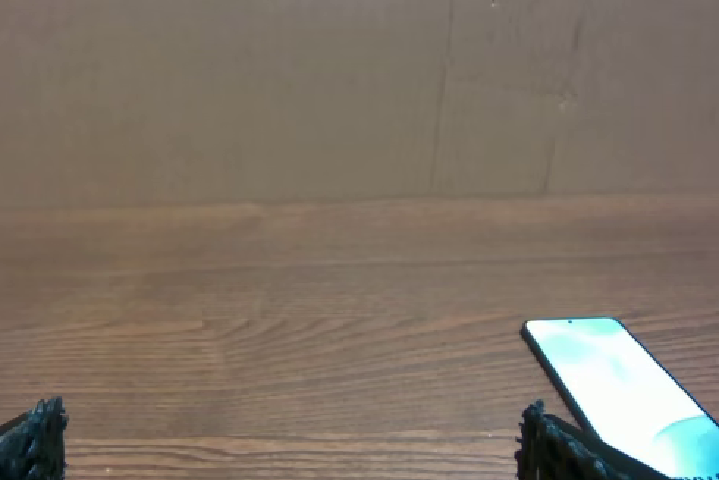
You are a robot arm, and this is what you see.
Which way, and how far, should the hand shift sideways to be centered on the phone near (630, 402)? (in centimetres) Answer in JSON. Count right as positive.
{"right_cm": 21.3}
Given the gripper's current pointing direction, how far ahead of the fingertips is the phone near (630, 402)? (in centimetres) Answer in JSON.
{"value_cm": 16.2}
